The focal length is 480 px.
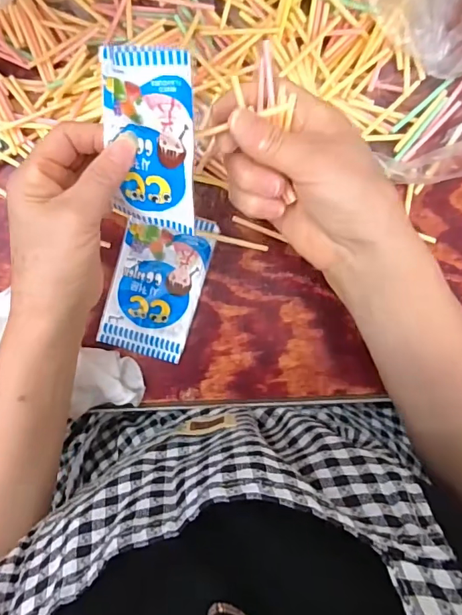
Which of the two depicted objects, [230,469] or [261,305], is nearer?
[230,469]

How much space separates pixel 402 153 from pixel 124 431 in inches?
12.29

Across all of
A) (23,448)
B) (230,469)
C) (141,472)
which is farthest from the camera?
(23,448)

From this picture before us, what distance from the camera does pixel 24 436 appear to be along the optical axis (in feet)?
0.93

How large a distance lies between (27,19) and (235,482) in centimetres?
35.2

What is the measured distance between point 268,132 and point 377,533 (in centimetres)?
20.3

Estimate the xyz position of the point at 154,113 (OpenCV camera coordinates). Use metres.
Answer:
(-0.043, -0.106, 0.251)

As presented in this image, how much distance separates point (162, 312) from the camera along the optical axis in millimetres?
376

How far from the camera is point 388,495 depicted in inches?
9.53

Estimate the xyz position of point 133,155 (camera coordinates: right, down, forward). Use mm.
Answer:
(-59, -91, 274)

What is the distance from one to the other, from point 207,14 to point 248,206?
0.545 ft

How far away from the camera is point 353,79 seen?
36.4 cm

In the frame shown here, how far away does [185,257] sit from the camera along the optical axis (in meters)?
0.37

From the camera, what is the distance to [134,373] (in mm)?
382

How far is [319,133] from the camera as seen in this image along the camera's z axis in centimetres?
28.0

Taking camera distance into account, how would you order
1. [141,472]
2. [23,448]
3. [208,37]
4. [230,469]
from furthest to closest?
[208,37]
[23,448]
[141,472]
[230,469]

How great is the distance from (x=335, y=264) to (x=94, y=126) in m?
0.16

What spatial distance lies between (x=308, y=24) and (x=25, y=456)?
0.36 metres

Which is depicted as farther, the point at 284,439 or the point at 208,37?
the point at 208,37

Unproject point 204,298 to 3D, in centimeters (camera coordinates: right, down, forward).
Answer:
(-2.4, -0.8, 38.6)

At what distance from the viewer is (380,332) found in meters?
0.30

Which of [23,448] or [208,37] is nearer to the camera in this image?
[23,448]

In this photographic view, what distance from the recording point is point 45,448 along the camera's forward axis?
302 millimetres
